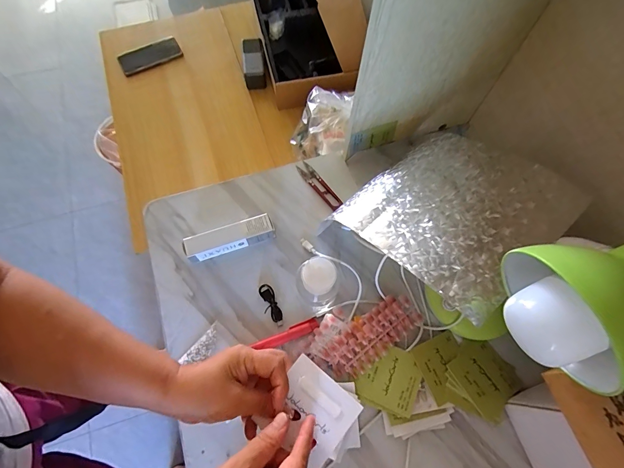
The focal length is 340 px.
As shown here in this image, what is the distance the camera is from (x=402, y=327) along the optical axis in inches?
19.77

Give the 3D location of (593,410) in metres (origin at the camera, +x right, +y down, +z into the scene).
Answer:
(0.237, 0.148, 0.288)

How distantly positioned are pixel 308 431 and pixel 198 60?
3.429 feet

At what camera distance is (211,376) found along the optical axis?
325mm

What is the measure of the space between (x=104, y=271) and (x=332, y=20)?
1.227 metres

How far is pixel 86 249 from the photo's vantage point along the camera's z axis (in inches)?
55.57

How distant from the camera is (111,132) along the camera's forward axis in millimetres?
1360

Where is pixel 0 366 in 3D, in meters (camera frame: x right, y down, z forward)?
(-0.272, 0.116, 0.299)

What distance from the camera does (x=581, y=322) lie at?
23.5cm

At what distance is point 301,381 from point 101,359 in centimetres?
18.7

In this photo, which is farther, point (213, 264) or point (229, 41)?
point (229, 41)

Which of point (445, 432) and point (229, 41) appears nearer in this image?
point (445, 432)

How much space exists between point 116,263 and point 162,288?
1.003 meters

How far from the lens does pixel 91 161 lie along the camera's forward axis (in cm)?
171.9

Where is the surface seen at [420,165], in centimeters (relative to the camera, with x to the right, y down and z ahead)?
(15.2, -9.5, 47.9)

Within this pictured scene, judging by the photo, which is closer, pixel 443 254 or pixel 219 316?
pixel 443 254

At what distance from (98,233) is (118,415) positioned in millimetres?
741

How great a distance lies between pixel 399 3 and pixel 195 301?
1.541 feet

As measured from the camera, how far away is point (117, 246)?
1.407m

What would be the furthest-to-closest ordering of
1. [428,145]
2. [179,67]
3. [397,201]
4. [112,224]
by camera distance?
[112,224]
[179,67]
[428,145]
[397,201]

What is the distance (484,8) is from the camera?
15.91 inches

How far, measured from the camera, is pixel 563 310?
0.241m

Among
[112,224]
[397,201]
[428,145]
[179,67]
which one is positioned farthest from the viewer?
[112,224]
